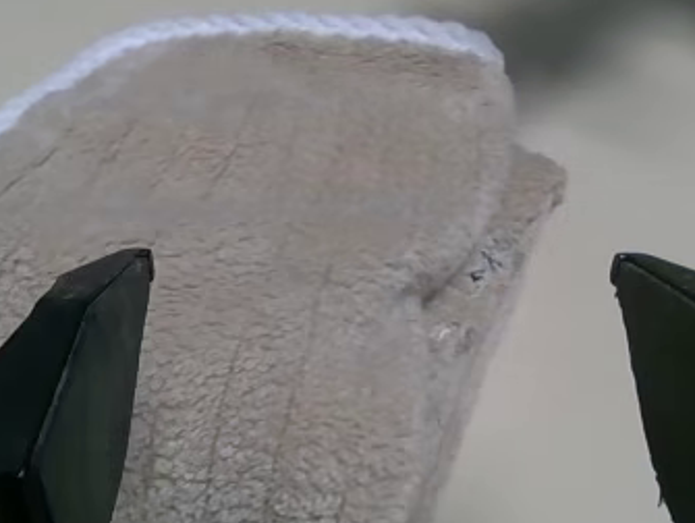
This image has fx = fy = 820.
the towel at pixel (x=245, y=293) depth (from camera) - 17.7 cm
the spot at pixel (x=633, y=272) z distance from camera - 11.8 cm
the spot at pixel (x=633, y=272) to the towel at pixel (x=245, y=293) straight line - 8.6 cm
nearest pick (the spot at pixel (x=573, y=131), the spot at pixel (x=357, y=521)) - the spot at pixel (x=357, y=521)
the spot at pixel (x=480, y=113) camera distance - 22.8 cm
